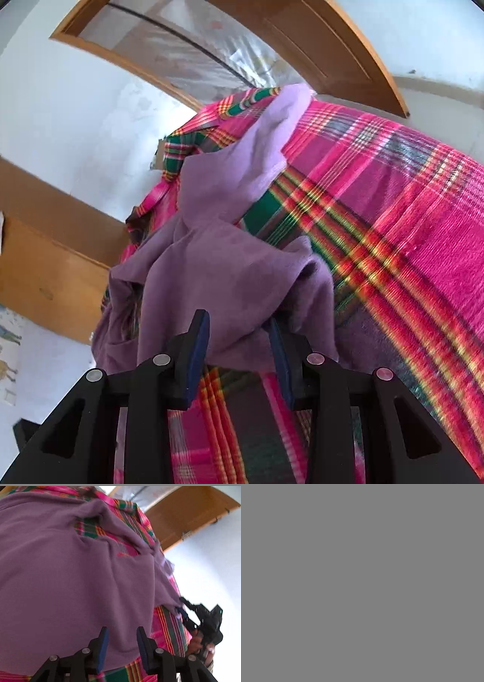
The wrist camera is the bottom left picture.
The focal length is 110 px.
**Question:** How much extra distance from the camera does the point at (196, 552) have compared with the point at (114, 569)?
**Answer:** about 0.972 m

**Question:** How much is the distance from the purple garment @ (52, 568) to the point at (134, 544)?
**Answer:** about 0.263 m

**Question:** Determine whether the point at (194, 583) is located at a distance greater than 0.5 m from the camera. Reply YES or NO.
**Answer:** YES

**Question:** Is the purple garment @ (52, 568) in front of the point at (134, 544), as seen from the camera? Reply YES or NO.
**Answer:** YES

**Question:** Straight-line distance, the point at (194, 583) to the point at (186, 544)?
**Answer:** about 0.560 m

